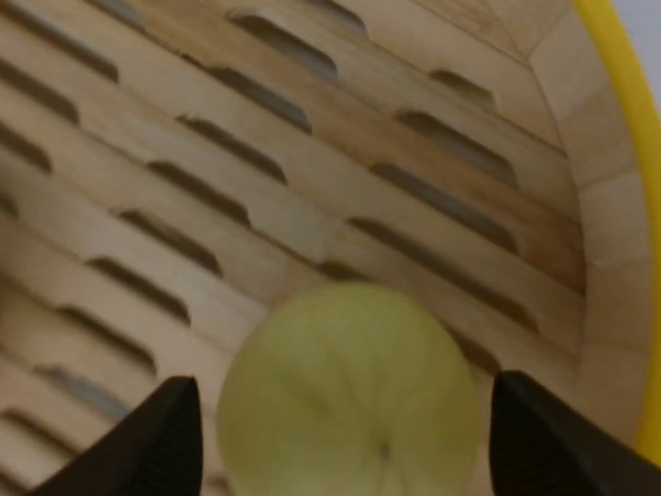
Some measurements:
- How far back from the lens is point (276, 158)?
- Point (276, 158) sits about 17.6 cm away.
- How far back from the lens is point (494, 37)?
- Point (494, 37) sits about 18.4 cm away.
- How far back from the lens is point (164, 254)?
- Point (164, 254) sits about 17.2 cm away.
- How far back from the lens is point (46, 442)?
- Point (46, 442) sits about 16.8 cm away.
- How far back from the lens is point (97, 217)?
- Point (97, 217) sits about 17.3 cm away.
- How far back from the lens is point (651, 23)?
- Point (651, 23) sits about 18.1 cm away.
